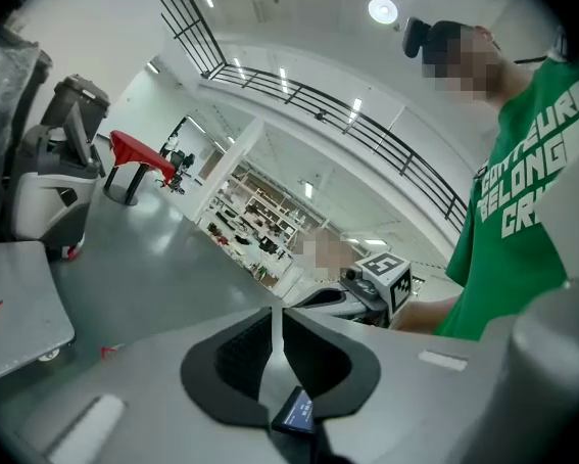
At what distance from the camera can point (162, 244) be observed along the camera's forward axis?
1.551 m

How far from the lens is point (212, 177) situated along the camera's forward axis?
8.632 feet

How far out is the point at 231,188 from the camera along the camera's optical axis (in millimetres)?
2967

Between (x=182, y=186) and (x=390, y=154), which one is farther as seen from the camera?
(x=182, y=186)

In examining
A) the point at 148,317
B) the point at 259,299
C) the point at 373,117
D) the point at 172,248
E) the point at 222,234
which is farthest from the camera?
the point at 373,117

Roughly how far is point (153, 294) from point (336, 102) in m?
4.168

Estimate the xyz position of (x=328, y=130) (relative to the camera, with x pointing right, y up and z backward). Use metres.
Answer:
(0.680, 1.743, -2.395)

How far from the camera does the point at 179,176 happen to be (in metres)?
4.171

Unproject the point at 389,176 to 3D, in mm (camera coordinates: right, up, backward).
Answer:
(1687, 943, -2333)

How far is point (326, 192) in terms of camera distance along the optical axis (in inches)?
182.39

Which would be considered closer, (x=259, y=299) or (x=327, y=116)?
(x=259, y=299)

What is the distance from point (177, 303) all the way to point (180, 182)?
4.883 metres

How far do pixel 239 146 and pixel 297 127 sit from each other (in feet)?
3.653

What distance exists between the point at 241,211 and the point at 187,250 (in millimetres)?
1199

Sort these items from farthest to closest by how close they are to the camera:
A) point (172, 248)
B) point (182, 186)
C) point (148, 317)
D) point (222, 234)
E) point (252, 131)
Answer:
1. point (182, 186)
2. point (222, 234)
3. point (252, 131)
4. point (172, 248)
5. point (148, 317)

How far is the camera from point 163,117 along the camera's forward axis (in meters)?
3.333

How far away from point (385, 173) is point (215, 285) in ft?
10.045

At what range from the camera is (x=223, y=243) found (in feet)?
10.252

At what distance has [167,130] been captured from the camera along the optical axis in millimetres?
3770

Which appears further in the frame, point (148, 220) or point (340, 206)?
point (340, 206)

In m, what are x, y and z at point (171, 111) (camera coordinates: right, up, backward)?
(-3.638, 3.862, -3.426)

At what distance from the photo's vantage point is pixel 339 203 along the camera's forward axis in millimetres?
4684

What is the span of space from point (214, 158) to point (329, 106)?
16.977ft
